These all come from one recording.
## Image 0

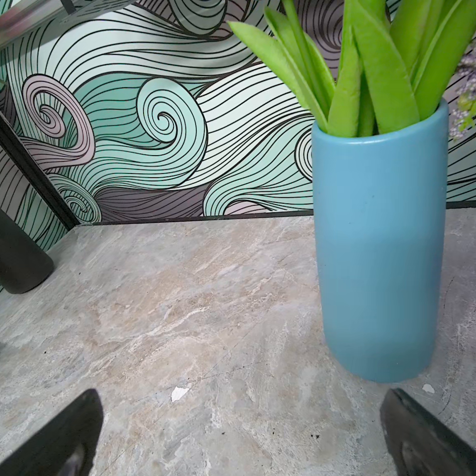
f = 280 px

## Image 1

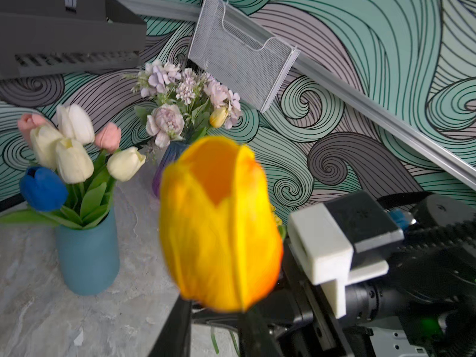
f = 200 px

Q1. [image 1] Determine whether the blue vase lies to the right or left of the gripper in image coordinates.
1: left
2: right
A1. 1

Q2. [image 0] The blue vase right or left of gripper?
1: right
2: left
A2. 1

